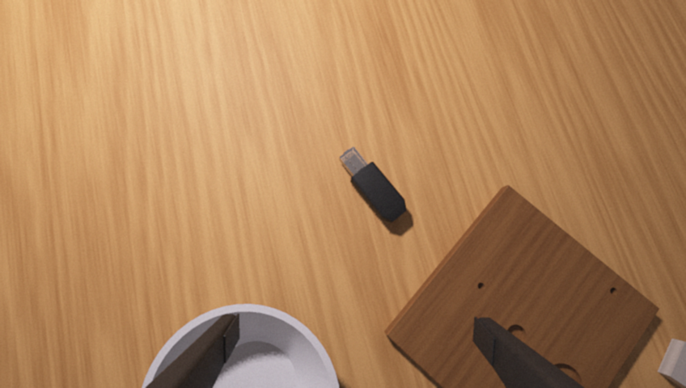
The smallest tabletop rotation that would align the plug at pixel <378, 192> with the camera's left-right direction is 52 degrees.
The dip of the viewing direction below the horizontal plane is 79 degrees.
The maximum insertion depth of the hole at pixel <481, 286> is 4 millimeters.
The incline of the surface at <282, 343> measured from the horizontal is 49 degrees.
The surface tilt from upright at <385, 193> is 90 degrees.
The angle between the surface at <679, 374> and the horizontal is 0 degrees.
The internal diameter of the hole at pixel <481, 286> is 4 millimeters.
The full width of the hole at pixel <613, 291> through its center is 4 millimeters.
